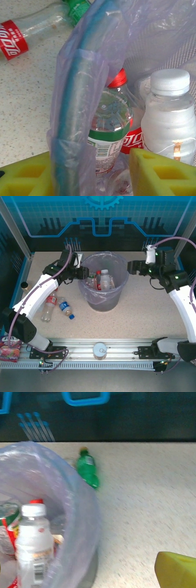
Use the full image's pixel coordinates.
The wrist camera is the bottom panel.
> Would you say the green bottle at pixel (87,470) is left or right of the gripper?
Right.
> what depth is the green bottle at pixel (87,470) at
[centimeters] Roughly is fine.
Its depth is about 49 centimetres.
